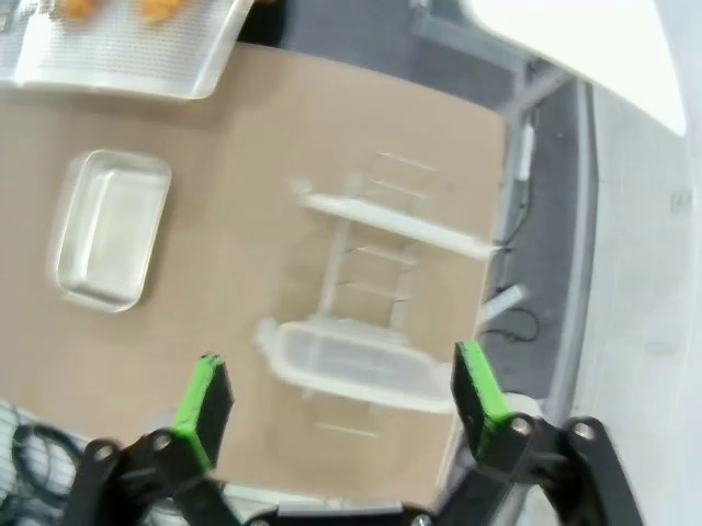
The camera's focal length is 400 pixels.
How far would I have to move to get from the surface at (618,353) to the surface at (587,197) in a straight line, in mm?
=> 719mm
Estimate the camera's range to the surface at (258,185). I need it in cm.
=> 48.2cm
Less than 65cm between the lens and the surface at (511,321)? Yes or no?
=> no
